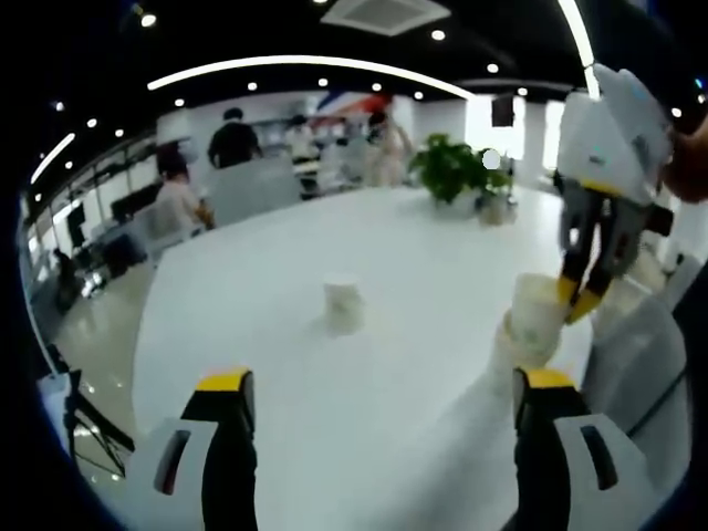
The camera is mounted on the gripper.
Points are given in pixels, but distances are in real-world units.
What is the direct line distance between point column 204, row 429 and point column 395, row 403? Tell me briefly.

Close to 10.1 inches.

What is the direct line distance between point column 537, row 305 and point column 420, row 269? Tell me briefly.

Close to 13.8 inches.

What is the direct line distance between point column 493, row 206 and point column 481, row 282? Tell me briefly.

Close to 16.8 inches.

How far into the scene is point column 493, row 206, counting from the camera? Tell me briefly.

Depth: 29.3 inches.

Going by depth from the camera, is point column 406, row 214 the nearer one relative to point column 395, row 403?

No.

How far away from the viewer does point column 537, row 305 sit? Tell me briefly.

6.7 inches, roughly.

